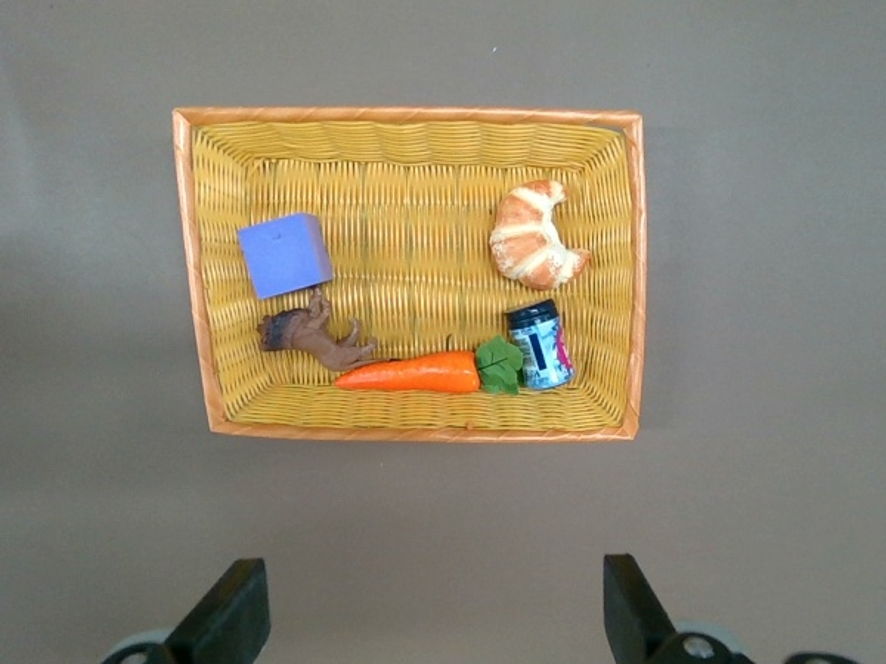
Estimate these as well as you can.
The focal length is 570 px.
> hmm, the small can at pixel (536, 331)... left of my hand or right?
From what I can see, right.
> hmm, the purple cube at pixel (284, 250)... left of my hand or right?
From what I can see, left.
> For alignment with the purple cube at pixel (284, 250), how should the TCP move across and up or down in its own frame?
Aligning the claw with the purple cube at pixel (284, 250) in the gripper frame takes 15.1 centimetres left and 11.3 centimetres up.
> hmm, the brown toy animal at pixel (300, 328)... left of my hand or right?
From what I can see, left.
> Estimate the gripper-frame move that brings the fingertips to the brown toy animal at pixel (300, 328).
Move the gripper 15.0 centimetres left, 4.3 centimetres up and 37.8 centimetres forward.
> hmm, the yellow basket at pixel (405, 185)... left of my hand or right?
From what I can see, left.
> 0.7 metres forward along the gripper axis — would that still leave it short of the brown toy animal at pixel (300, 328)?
No.
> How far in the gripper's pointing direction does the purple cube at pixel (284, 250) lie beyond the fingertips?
34.3 centimetres along the approach axis.
